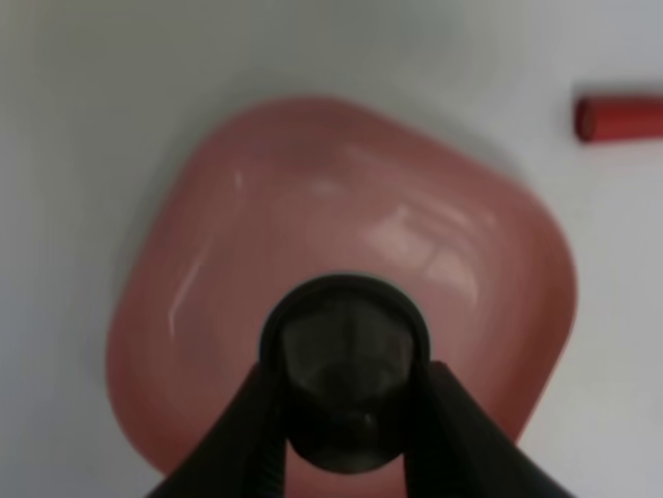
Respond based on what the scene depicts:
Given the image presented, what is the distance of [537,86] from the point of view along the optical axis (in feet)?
0.677

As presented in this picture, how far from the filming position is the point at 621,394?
21.5cm

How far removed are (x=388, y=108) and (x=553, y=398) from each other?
0.113 meters

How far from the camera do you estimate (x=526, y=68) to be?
0.675 feet

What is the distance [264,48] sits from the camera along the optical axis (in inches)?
7.94

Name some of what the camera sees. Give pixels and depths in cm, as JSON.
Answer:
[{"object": "pink bowl", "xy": [311, 206], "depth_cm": 20.6}, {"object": "red cylinder", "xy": [620, 116], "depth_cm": 20.3}]

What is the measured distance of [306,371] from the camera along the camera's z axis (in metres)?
0.105

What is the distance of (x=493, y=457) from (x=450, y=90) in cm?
14.6

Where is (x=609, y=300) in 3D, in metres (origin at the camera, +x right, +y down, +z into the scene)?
(0.095, 0.016, 0.213)

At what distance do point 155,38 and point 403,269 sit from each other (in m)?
0.109

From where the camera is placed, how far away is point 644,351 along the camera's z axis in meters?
0.215

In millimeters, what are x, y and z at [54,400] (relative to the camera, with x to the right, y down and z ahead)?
(-90, 48, 206)

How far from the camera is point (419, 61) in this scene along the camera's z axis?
0.204 meters

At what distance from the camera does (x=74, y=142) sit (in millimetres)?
201
